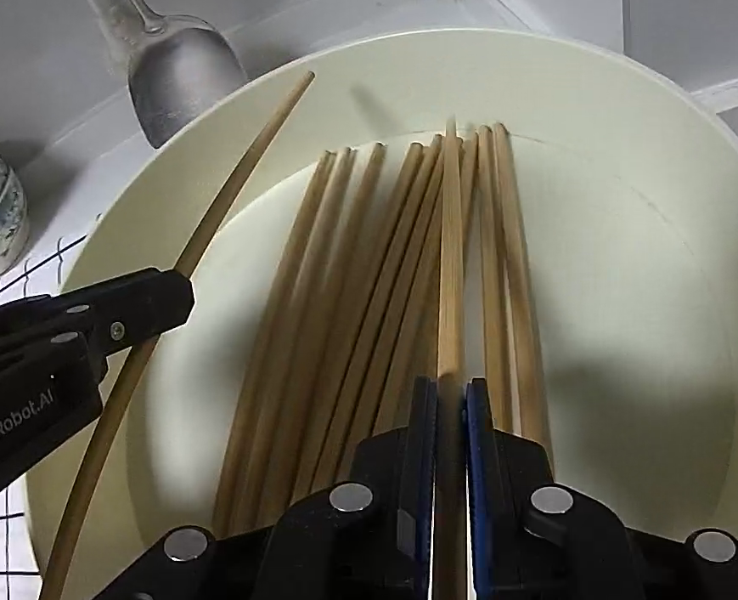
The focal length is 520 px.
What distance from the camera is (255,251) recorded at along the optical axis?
261mm

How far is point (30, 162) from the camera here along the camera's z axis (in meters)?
0.436

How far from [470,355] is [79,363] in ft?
0.440

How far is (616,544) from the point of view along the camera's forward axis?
0.062 m

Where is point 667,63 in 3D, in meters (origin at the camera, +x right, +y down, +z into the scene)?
(0.126, -0.102, 0.181)

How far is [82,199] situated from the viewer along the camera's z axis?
0.421 metres

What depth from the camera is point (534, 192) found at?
0.217m

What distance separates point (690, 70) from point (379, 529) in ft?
0.739

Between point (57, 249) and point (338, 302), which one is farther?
point (57, 249)

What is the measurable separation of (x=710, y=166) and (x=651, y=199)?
42 mm

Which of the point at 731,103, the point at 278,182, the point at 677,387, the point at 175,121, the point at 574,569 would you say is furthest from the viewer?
the point at 175,121

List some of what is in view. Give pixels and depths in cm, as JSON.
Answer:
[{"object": "wide cream bowl", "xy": [700, 242], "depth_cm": 16.7}]

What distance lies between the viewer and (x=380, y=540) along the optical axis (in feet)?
0.240

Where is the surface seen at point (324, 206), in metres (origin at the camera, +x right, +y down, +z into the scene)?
(-0.022, -0.046, 0.256)

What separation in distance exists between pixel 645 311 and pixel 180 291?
0.541 feet

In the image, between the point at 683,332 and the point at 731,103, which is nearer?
the point at 683,332

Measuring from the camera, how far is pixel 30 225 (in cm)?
44.2

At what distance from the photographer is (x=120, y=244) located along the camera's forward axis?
23.8 centimetres
